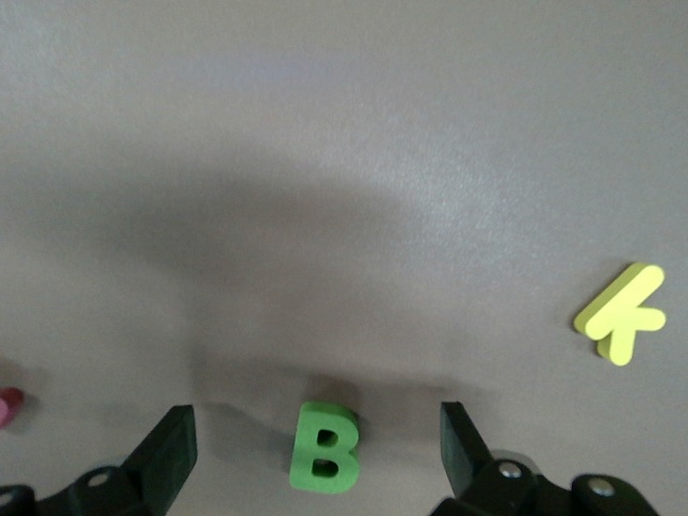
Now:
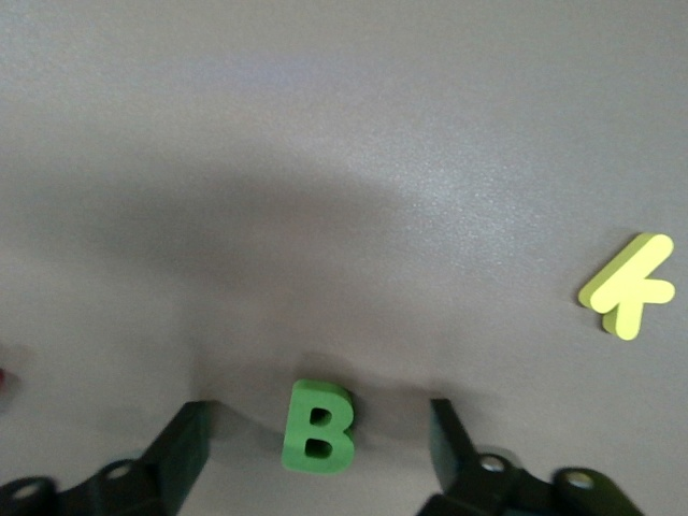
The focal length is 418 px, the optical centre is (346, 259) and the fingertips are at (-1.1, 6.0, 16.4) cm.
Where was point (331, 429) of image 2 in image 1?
[338, 450]
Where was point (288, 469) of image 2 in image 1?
[296, 487]
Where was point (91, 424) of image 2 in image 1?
[101, 434]
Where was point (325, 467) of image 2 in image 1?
[331, 485]
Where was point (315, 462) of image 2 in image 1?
[322, 481]
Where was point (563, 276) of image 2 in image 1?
[559, 303]
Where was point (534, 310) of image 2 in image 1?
[532, 335]
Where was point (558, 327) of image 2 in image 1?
[554, 352]
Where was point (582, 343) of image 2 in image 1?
[577, 367]
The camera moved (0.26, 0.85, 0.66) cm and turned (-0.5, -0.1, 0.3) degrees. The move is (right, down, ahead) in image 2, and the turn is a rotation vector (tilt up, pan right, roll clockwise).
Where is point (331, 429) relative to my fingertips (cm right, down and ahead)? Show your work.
Same point in image 1: (338, 450)
Lens distortion: small
Without the rotation = (338, 450) rotated by (0.5, 0.1, -0.3) degrees = (340, 446)
Shift in y = 446 - 429 = 17 px
Pixels from centre = 446 - 259 = 187 px
Depth = (focal length × move down - pixels from centre × move ahead) / shift = (418 × 0.85 - 187 × 0.66) / 17 = (355.3 - 123.42) / 17 = 231.88 / 17 = 13.6 cm
Right of the camera = (x - centre x) × depth / focal length = (331 - 346) × 13.6 / 418 = -0.5 cm
Down from the camera = (y - centre y) × depth / focal length = (429 - 259) × 13.6 / 418 = 5.5 cm
From the fingertips = (right, down, depth) - fingertips = (-0.5, 5.5, 13.6) - (-1.1, 6.0, 16.4) = (0.6, -0.5, -2.8) cm
Between the fingers? maybe
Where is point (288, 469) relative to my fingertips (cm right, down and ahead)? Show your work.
Same point in image 1: (296, 487)
Lens distortion: small
Without the rotation = (296, 487) rotated by (0.5, 0.1, -0.3) degrees = (298, 482)
Shift in y = 482 - 469 = 13 px
Pixels from centre = 482 - 259 = 223 px
Depth = (focal length × move down - pixels from centre × move ahead) / shift = (418 × 0.85 - 223 × 0.66) / 13 = (355.3 - 147.18) / 13 = 208.12 / 13 = 16.0 cm
Right of the camera = (x - centre x) × depth / focal length = (288 - 346) × 16.0 / 418 = -2.2 cm
Down from the camera = (y - centre y) × depth / focal length = (469 - 259) × 16.0 / 418 = 8.0 cm
From the fingertips = (right, down, depth) - fingertips = (-2.2, 8.0, 16.0) - (-1.1, 6.0, 16.4) = (-1.1, 2.0, -0.4) cm
Between the fingers? no
